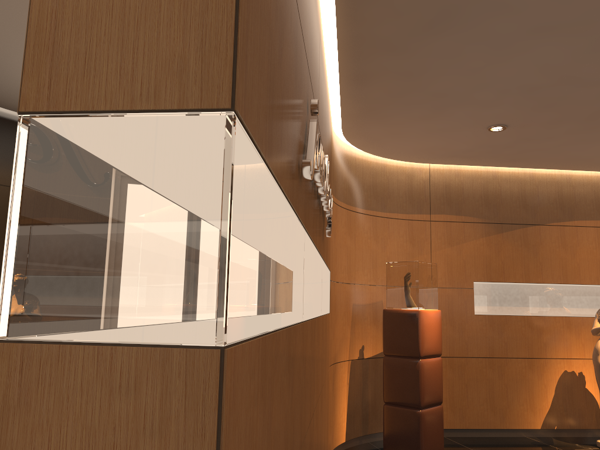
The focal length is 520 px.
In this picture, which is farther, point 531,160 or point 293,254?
point 531,160

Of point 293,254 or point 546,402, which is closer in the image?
point 293,254

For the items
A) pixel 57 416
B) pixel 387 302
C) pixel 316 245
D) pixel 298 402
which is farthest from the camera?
pixel 387 302

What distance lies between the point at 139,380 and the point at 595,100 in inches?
188

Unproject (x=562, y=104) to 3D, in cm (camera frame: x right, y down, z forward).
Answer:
(230, -106, 456)

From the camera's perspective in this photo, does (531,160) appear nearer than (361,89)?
No

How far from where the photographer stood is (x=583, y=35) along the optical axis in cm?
342

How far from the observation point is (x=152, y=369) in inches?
33.3

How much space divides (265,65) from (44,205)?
1.90 ft

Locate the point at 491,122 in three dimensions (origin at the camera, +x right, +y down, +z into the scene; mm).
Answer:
(1854, -996, 5035)

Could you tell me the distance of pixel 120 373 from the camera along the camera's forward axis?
85cm

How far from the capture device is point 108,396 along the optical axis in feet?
2.77

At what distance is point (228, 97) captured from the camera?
91 cm

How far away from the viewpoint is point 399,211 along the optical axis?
21.2 feet

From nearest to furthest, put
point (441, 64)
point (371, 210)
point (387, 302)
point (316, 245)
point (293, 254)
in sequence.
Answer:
point (293, 254) < point (316, 245) < point (441, 64) < point (387, 302) < point (371, 210)

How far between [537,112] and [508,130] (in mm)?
506

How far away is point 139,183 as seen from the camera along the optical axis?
90cm

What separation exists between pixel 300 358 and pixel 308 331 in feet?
1.31

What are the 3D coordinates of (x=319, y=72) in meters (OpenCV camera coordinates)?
(0.12, -0.94, 3.20)

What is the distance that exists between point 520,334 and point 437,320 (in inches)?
62.5

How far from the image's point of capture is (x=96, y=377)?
852mm

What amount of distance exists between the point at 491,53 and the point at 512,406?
444 centimetres

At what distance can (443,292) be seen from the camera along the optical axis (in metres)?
6.41
